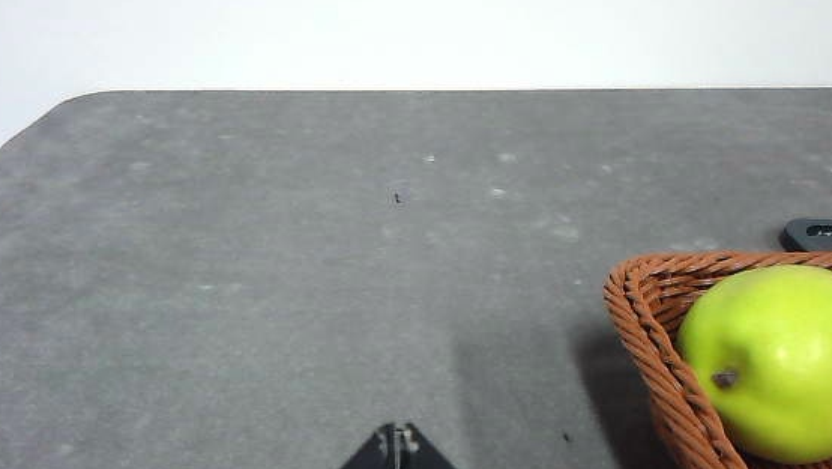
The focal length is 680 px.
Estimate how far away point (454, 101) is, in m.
0.70
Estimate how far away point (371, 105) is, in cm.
69.4
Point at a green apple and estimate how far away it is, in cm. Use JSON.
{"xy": [771, 341], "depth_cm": 23.1}
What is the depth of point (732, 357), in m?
0.24
